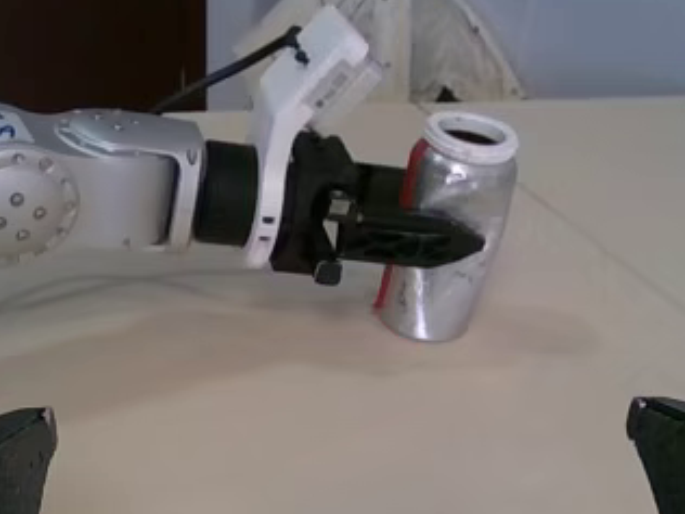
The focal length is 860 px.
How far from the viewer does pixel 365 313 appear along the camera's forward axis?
456mm

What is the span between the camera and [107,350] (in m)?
0.408

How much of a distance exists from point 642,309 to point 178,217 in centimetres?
27.2

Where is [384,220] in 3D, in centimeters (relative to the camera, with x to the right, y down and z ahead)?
(1.8, -1.6, 38.6)

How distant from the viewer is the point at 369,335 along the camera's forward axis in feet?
1.441

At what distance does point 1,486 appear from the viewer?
0.079m

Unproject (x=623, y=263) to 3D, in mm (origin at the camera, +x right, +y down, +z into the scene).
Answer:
(172, 5, 540)

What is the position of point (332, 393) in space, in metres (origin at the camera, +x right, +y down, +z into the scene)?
(-0.005, 0.064, 0.395)

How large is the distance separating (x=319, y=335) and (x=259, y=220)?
0.294ft

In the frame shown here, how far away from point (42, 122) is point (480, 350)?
0.234 m

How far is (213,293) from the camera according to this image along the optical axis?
0.460 metres

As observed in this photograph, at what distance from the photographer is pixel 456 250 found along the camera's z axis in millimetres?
403

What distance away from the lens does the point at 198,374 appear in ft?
1.309

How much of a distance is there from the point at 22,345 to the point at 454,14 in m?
1.099

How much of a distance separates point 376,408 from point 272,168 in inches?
4.62

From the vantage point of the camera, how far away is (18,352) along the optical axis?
40.0 cm

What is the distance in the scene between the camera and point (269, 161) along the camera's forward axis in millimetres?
367
